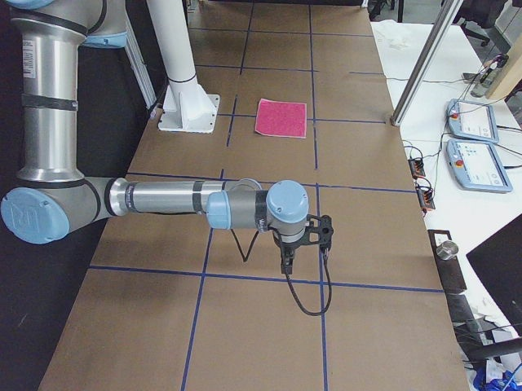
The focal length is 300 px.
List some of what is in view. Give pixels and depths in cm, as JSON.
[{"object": "aluminium frame post", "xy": [445, 12], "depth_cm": 102.5}, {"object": "metal cylinder weight", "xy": [446, 250], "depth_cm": 108.1}, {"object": "black monitor", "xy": [497, 261], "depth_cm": 88.5}]
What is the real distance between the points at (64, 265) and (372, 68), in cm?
175.0
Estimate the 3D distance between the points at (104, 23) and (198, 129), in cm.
78.3
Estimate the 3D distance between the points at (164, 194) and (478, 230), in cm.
123.6
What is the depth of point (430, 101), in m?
1.706
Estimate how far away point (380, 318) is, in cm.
94.2
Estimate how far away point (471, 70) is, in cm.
186.6
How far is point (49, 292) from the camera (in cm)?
99.0
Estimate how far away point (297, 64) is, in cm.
172.8
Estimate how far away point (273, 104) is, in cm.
151.6
